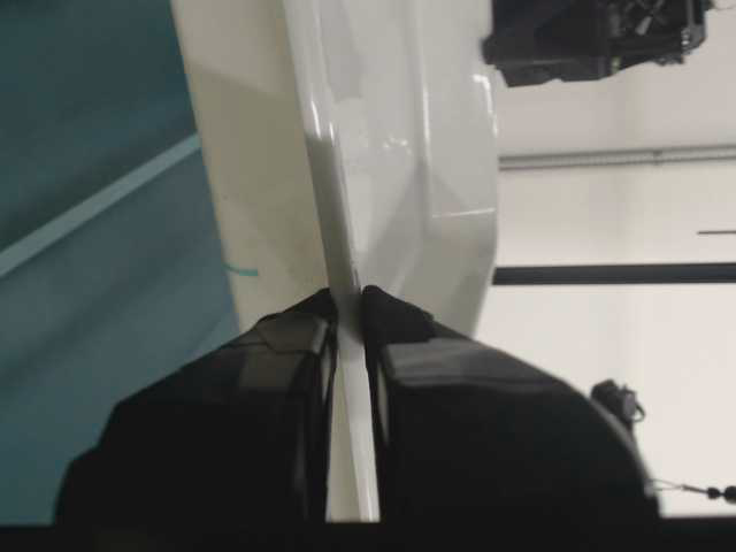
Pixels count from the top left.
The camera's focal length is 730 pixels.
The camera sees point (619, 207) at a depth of 1175 millimetres.
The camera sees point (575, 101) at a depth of 1147 millimetres.
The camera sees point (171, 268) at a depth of 532 millimetres.
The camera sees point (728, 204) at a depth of 1120 millimetres.
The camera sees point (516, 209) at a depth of 1239 millimetres.
